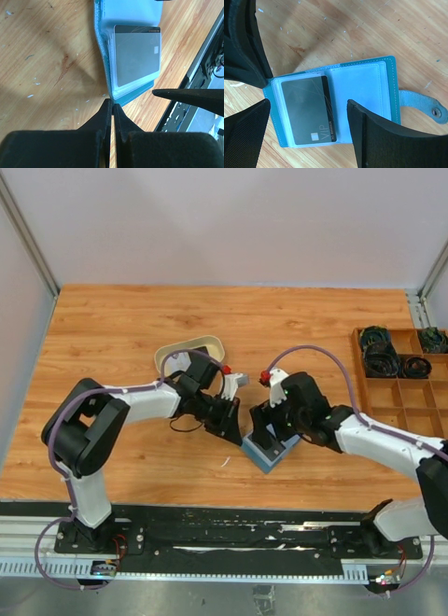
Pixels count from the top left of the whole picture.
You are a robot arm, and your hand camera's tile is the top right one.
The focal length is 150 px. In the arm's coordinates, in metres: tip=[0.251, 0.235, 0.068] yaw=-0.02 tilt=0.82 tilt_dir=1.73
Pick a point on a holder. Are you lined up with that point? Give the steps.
Holder: pixel (358, 84)
Where the gripper would land, going straight down: (313, 98)
Error right in the picture ~ 0.051 m
Error up in the picture ~ 0.016 m
Picture right, in the arm's axes = (cos(yaw), sin(yaw)) = (cos(-0.02), sin(-0.02)) = (1.000, -0.020)
Picture up, in the arm's axes = (-sin(yaw), cos(yaw)) = (0.020, 1.000)
Move = error right * picture right + error up * picture up = 0.051 * (1.000, -0.020) + 0.016 * (0.020, 1.000) = (0.051, 0.015) m
New position = tip + move = (0.251, 0.235) + (0.051, 0.015) = (0.302, 0.250) m
Length of the move = sqrt(0.051**2 + 0.015**2) = 0.053 m
Lined up (within 0.02 m)? 0.053 >= 0.02, so no
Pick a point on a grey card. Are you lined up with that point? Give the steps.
Grey card: pixel (307, 112)
Where the gripper would land, going straight down: (313, 98)
Error right in the picture ~ -0.008 m
Error up in the picture ~ -0.017 m
Picture right, in the arm's axes = (cos(yaw), sin(yaw)) = (cos(-0.02), sin(-0.02)) = (1.000, -0.020)
Picture up, in the arm's axes = (-sin(yaw), cos(yaw)) = (0.020, 1.000)
Move = error right * picture right + error up * picture up = -0.008 * (1.000, -0.020) + (-0.017) * (0.020, 1.000) = (-0.008, -0.017) m
New position = tip + move = (0.251, 0.235) + (-0.008, -0.017) = (0.243, 0.218) m
Length of the move = sqrt((-0.008)**2 + (-0.017)**2) = 0.019 m
Lined up (within 0.02 m)? 0.019 < 0.02, so yes
